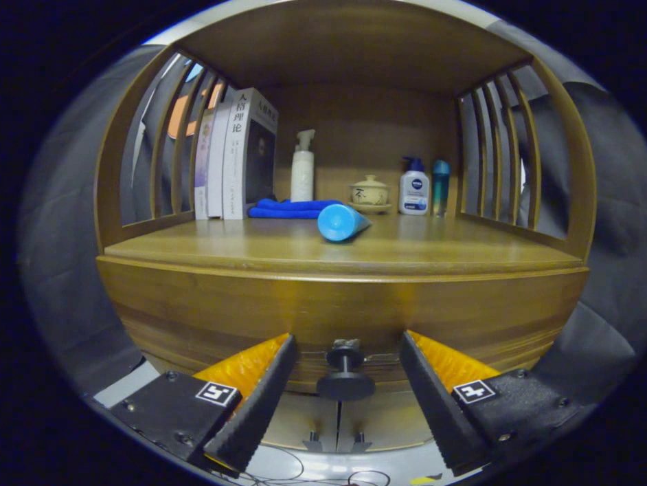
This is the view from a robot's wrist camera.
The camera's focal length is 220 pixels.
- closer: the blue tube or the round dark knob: The round dark knob
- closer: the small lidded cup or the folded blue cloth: The folded blue cloth
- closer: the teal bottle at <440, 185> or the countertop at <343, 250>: The countertop
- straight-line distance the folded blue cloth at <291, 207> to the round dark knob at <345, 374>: 290 millimeters
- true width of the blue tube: 34 millimeters
